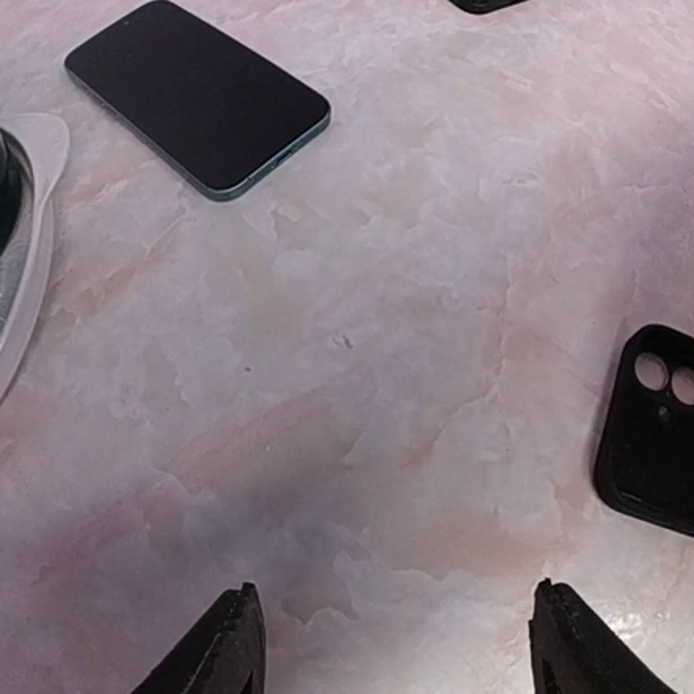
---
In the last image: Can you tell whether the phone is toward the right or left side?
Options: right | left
left
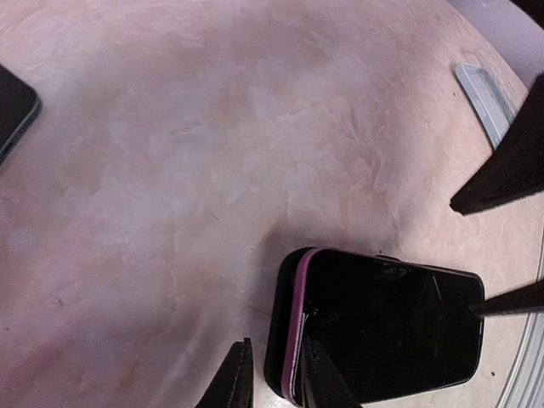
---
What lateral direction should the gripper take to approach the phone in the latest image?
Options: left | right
right
